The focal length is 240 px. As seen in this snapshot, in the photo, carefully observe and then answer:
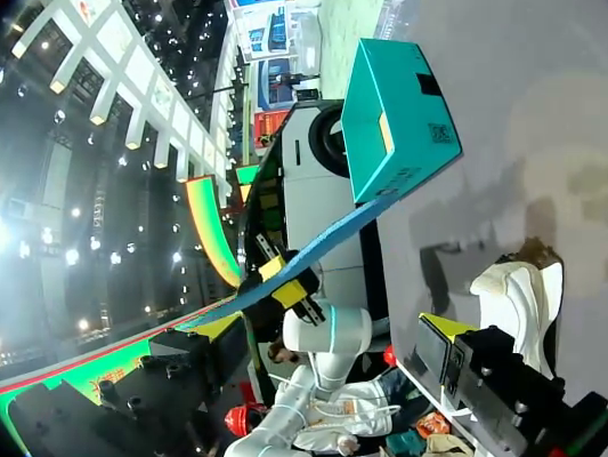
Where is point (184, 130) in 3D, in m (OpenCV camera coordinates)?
(-3.895, -3.079, 6.622)

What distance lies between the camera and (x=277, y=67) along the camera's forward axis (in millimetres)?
6610

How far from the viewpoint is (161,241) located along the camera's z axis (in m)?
5.898

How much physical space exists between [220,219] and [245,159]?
2.045 metres

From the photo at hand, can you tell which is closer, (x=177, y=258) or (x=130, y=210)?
(x=130, y=210)

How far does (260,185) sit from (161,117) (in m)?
5.329

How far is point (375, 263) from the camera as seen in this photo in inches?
105.23

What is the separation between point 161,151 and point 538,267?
7520mm

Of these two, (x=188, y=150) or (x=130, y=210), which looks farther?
(x=188, y=150)

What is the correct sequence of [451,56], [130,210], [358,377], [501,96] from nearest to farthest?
1. [501,96]
2. [451,56]
3. [358,377]
4. [130,210]

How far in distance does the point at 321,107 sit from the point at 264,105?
454.0 cm

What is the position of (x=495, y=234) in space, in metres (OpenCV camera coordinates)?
(0.297, 0.009, 0.291)

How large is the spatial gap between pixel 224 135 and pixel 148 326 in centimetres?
617.1

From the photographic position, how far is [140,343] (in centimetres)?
446.0

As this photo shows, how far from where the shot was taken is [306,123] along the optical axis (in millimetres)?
2912

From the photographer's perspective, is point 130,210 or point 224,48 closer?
point 130,210

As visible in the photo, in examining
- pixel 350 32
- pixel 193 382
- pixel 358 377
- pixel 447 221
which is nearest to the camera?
pixel 193 382

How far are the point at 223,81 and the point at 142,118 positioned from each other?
3348 mm

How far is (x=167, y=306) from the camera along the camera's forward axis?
578.5cm

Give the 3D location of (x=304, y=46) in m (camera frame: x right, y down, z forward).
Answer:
(-0.160, -4.937, 5.232)

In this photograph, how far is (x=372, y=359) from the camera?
2260 millimetres

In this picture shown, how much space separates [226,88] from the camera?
7.069 m

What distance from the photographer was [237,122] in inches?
289.41
